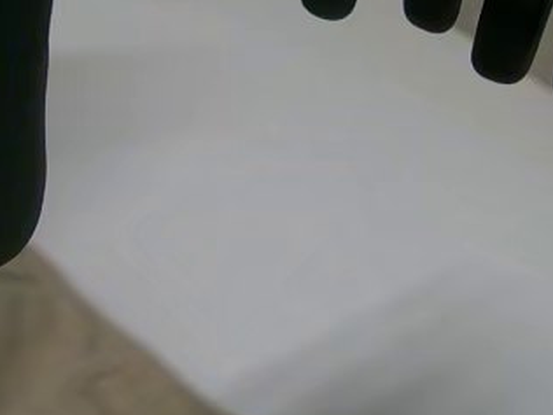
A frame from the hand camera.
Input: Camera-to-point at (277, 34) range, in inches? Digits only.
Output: 23.6
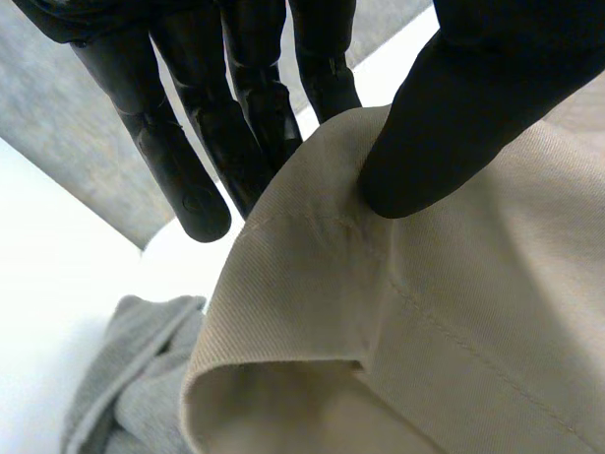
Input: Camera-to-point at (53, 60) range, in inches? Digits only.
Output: 24.2
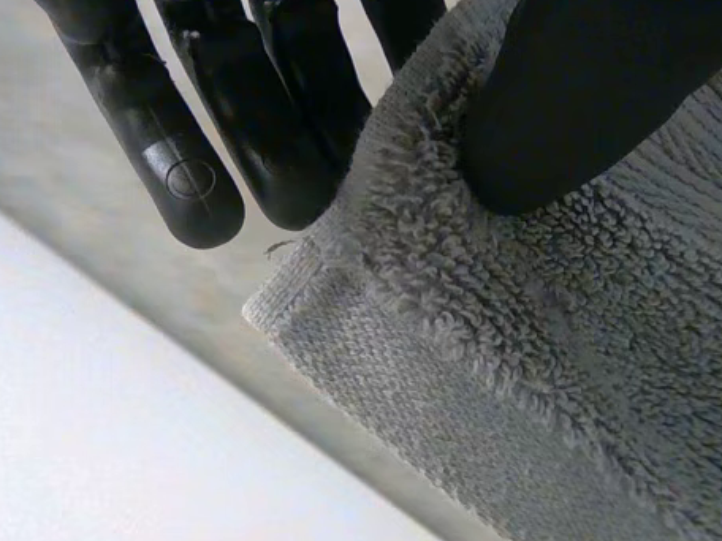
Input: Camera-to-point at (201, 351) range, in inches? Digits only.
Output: 31.3
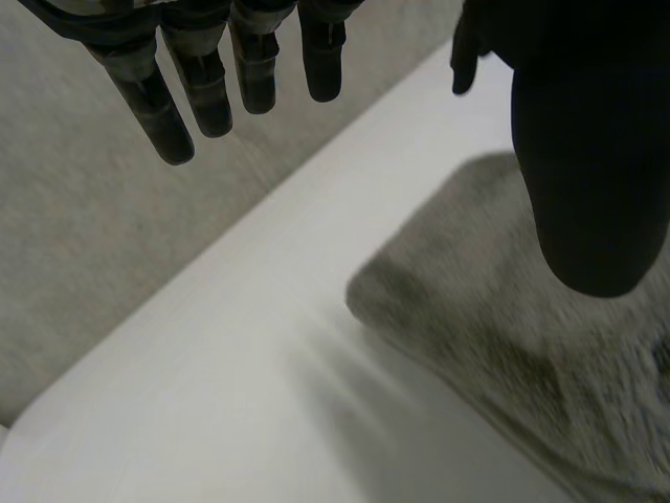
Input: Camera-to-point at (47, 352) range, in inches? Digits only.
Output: 25.4
